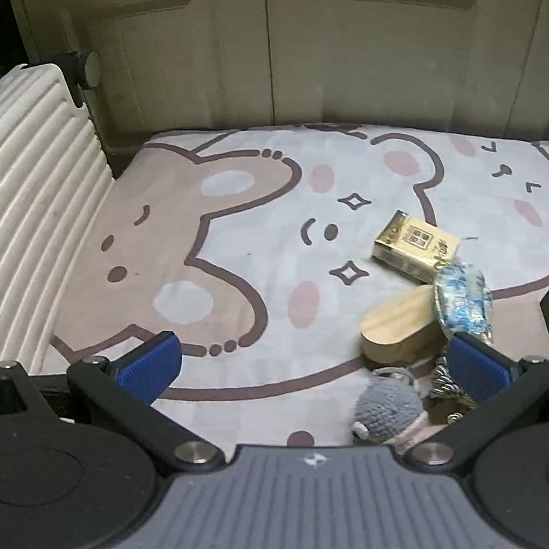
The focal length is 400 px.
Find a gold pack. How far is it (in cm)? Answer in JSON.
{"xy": [418, 245], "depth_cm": 38.4}
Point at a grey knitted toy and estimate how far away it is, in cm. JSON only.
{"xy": [385, 404], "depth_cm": 26.2}
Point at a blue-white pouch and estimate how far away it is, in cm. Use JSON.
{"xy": [464, 299], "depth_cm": 29.7}
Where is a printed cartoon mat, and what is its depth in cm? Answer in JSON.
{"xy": [261, 193], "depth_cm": 47.2}
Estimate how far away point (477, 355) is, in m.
0.11
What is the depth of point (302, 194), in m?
0.47
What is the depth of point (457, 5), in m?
0.42
